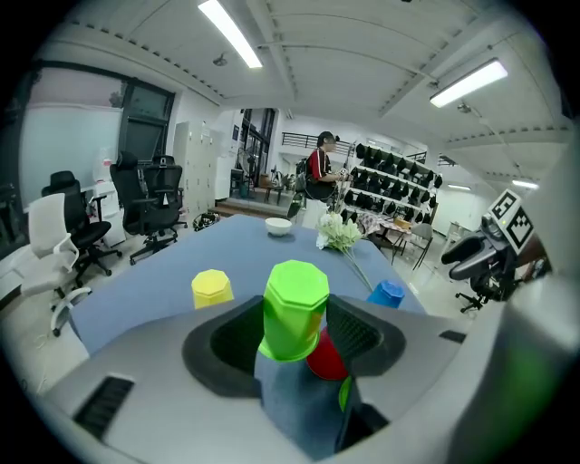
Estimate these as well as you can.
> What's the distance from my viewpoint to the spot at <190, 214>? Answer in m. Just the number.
2.33
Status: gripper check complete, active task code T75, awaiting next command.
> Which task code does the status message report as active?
The active task code is T75.
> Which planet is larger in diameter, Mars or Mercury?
Mars is larger.
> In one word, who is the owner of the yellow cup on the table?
Unknown
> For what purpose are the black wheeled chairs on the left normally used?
They are normally used for sitting, typically at a desk.
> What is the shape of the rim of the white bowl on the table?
The rim of the white bowl is round.
